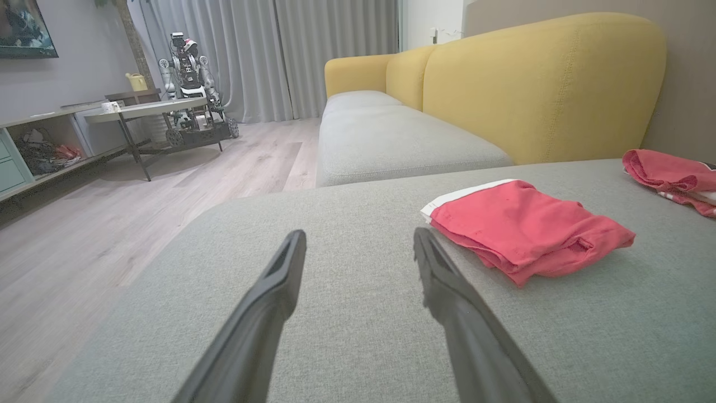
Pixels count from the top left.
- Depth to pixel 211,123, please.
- Approx. 2.705 m.
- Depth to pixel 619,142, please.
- Approx. 0.689 m.
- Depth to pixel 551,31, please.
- Approx. 0.673 m.
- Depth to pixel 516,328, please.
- Approx. 0.238 m.
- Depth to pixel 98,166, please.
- Approx. 2.316 m.
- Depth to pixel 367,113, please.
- Approx. 1.338 m.
